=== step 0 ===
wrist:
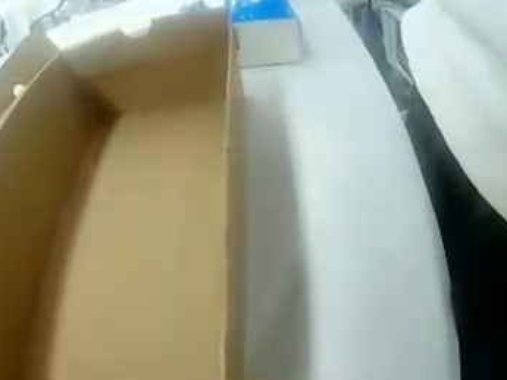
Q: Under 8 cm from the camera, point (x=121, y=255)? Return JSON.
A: {"estimate": false}
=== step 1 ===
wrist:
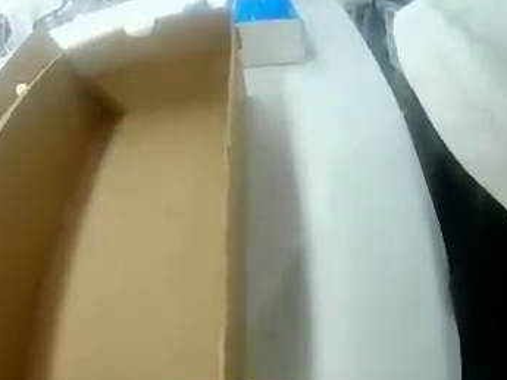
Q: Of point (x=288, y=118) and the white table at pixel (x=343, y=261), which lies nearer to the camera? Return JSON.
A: {"estimate": "white table at pixel (x=343, y=261)"}
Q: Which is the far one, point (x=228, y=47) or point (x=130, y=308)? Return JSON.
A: {"estimate": "point (x=228, y=47)"}
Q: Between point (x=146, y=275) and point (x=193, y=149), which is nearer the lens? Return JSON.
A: {"estimate": "point (x=146, y=275)"}
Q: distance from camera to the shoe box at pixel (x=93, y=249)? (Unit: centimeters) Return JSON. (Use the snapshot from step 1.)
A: {"estimate_cm": 18.4}
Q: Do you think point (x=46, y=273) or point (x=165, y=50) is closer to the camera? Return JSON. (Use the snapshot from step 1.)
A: {"estimate": "point (x=46, y=273)"}
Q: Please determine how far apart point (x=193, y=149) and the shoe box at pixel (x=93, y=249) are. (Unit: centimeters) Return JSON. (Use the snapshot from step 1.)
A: {"estimate_cm": 10.6}
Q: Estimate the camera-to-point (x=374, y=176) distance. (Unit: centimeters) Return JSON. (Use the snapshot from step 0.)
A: {"estimate_cm": 21.2}
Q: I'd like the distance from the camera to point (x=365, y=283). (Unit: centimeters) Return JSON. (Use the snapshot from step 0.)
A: {"estimate_cm": 16.5}
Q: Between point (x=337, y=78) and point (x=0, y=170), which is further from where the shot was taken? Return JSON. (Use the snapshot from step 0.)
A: {"estimate": "point (x=337, y=78)"}
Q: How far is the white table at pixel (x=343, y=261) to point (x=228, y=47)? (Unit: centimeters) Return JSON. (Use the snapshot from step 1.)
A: {"estimate_cm": 18.2}
